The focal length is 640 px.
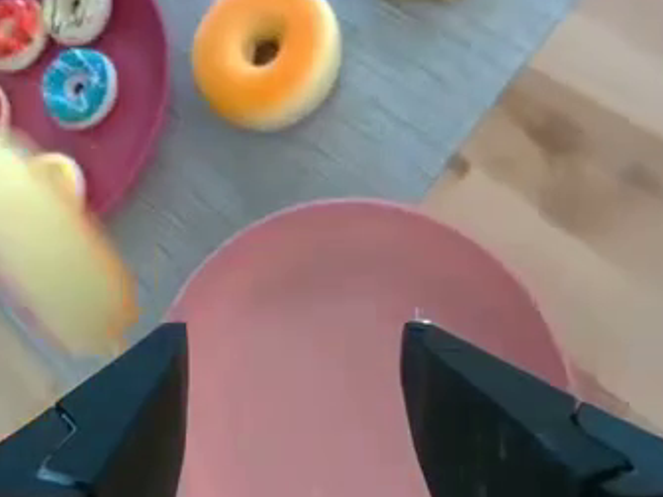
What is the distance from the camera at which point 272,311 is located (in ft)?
1.087

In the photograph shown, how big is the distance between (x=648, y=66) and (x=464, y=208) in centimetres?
10.5

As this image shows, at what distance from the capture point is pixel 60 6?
0.380 metres

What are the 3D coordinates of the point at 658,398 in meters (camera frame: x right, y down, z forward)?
(0.140, 0.065, 0.298)

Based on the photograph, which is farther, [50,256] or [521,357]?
[521,357]

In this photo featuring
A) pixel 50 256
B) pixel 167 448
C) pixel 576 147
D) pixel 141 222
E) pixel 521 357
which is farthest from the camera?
pixel 141 222

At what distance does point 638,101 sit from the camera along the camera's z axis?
318mm

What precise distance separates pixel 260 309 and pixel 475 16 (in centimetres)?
18.7

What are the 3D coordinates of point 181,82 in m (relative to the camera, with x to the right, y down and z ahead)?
(-0.090, -0.100, 0.377)

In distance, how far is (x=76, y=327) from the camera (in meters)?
0.158

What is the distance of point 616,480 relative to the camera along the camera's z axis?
6.3 cm

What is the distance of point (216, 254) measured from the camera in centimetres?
32.0

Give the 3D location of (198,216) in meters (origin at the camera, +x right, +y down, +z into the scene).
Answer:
(-0.076, -0.018, 0.360)

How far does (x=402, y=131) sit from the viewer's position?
34.1 cm

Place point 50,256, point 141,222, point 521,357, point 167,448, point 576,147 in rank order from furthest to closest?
1. point 141,222
2. point 576,147
3. point 521,357
4. point 50,256
5. point 167,448

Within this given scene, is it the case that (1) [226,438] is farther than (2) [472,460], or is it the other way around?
(1) [226,438]

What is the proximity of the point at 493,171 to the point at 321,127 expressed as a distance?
9.2 cm

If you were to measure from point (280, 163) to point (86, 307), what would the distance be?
0.684 ft

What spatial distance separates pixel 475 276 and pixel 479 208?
42mm

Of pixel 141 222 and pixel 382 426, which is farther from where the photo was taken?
pixel 141 222

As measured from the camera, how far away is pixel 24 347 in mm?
373

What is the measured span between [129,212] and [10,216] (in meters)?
0.230

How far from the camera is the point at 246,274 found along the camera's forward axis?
325 mm
